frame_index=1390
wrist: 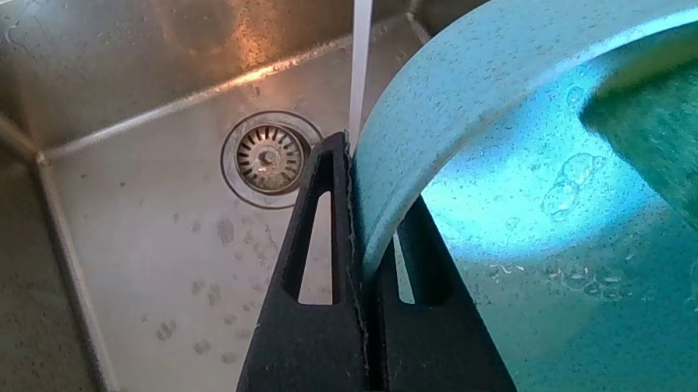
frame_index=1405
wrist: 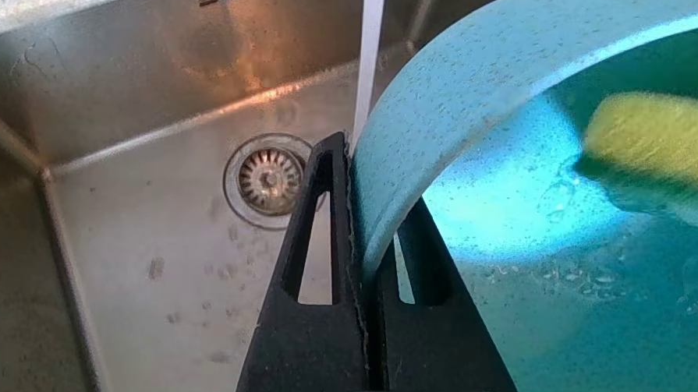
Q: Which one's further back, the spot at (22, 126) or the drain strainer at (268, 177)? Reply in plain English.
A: The farther one is the drain strainer at (268, 177).
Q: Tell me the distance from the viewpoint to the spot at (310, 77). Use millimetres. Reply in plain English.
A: Estimated at 634 millimeters.
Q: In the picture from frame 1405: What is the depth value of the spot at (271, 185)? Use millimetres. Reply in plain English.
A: 585 millimeters, roughly.
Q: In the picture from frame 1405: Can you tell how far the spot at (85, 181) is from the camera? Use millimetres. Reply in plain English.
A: I'd say 559 millimeters.
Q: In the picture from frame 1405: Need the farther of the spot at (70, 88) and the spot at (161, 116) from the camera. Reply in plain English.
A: The spot at (161, 116), I'd say.
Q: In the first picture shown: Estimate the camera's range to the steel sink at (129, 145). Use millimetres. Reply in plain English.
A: The steel sink at (129, 145) sits about 563 millimeters away.
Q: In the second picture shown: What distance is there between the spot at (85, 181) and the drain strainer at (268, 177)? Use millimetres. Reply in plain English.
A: Best guess: 212 millimeters.
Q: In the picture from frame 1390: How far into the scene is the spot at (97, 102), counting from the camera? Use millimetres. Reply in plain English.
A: The camera is 515 millimeters from the spot at (97, 102).
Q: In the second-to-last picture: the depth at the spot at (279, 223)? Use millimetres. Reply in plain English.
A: It's roughly 549 millimeters from the lens.
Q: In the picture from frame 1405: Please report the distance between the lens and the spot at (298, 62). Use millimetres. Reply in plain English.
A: Looks like 599 millimeters.
